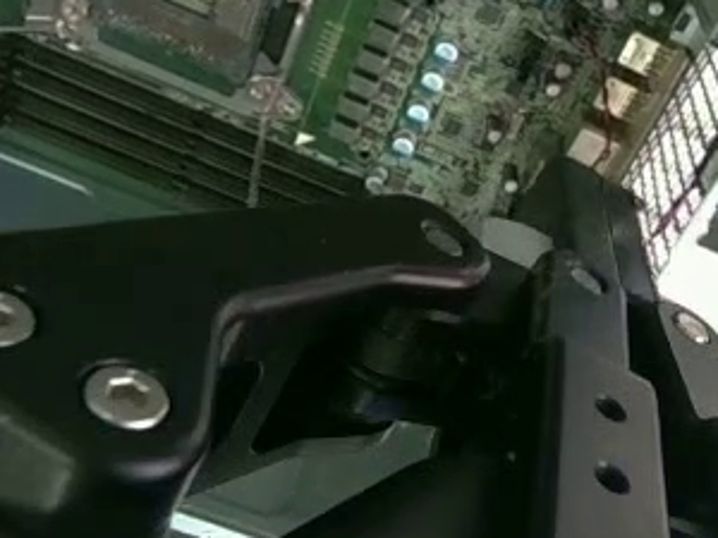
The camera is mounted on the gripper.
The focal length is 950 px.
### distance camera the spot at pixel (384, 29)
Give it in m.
Roughly 0.338m

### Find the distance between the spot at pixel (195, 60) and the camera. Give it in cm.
Roughly 36.2cm

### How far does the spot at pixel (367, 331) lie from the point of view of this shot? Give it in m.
Roughly 0.106m

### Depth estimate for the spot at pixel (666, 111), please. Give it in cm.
Roughly 29.9cm

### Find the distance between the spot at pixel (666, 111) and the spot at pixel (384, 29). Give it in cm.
Roughly 10.4cm

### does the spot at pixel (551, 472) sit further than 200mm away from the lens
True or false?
False

